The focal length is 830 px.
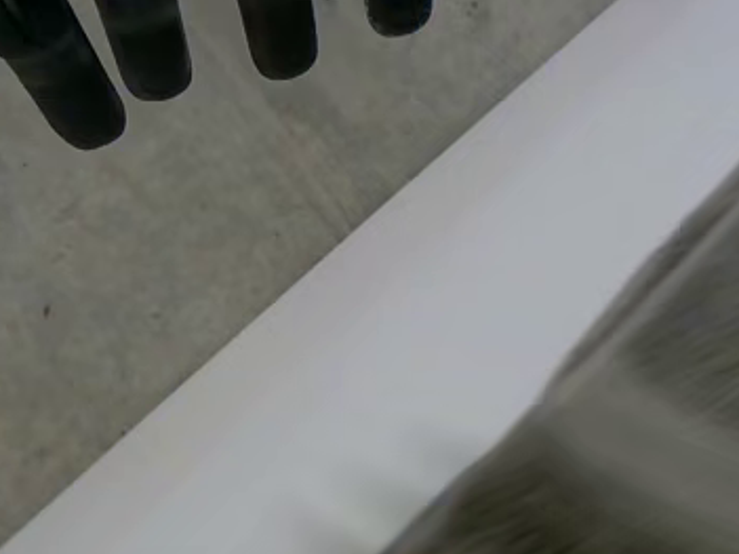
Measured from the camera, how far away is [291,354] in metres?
0.51

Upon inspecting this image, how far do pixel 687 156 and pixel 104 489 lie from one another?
15.50 inches

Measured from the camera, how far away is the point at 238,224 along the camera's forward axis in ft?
2.05

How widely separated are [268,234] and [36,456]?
0.740ft

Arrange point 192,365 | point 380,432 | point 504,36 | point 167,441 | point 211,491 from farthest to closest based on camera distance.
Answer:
1. point 504,36
2. point 192,365
3. point 167,441
4. point 211,491
5. point 380,432

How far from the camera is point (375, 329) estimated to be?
17.82 inches

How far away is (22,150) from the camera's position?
0.56m

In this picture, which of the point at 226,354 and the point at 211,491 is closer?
the point at 211,491

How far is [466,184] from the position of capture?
0.57 metres

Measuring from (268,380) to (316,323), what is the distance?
0.168 feet

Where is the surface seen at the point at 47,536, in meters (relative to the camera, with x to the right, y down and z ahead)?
(-0.201, 0.162, 0.515)

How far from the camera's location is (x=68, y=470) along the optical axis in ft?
1.87

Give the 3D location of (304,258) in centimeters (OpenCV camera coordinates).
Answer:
(-5.0, -1.4, 64.5)

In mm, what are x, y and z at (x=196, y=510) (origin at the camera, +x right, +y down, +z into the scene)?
(-86, 117, 409)

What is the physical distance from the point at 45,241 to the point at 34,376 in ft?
0.30

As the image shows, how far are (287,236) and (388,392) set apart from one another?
0.927ft

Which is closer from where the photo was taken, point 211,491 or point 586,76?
point 211,491

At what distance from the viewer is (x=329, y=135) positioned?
0.65m

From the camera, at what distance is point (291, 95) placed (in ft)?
2.10

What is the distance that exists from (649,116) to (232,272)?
0.32 meters

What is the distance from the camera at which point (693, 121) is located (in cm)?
42.6

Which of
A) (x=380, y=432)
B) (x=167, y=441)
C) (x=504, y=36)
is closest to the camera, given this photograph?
(x=380, y=432)

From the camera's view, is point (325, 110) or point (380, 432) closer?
point (380, 432)
